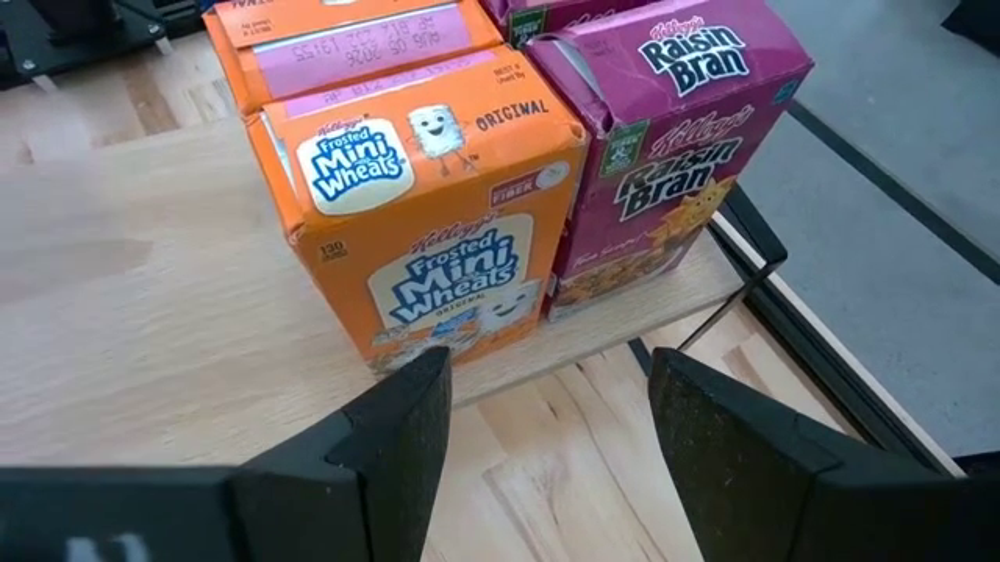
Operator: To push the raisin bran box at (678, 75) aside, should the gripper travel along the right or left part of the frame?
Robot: right
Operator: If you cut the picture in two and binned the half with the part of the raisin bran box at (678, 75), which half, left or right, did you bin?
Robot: right
